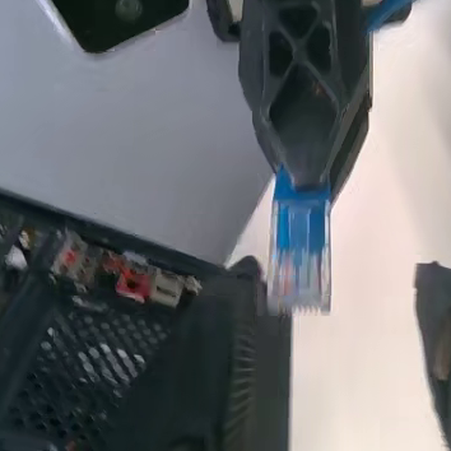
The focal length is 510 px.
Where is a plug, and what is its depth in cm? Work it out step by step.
Pixel: (301, 257)
Opposite edges: (270, 240), (329, 240)
Size in the image = 329 - 270 = 59 px
Physical size ≈ 1.1 cm
Depth = focal length × physical size / size in the image = 510 × 1.1 / 59 = 9.5 cm
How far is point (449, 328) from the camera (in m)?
0.084
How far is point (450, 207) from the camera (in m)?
0.237
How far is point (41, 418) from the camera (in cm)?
26.2
